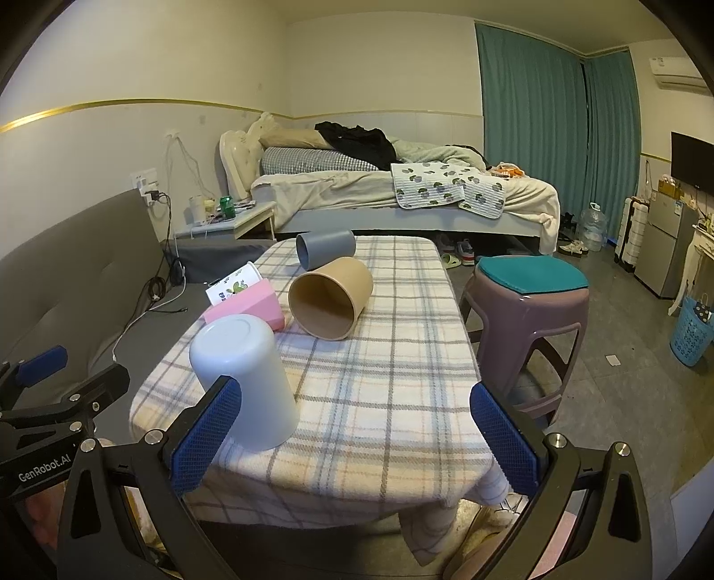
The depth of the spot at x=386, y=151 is 1.62 meters.
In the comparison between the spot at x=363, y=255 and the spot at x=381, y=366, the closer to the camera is the spot at x=381, y=366.
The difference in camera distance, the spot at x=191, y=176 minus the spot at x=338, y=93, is -1.12 meters.
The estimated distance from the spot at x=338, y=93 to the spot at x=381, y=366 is 3.03 meters.
